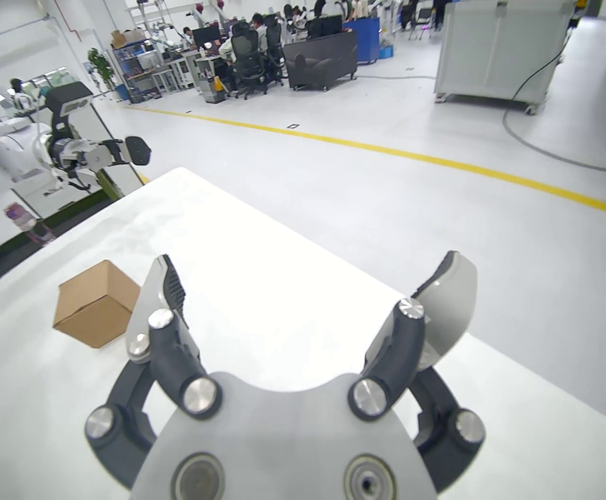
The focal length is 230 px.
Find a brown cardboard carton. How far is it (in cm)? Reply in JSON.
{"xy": [95, 304], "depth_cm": 28.5}
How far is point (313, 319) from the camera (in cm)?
30.0
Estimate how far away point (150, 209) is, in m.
0.565
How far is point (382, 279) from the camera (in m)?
1.014
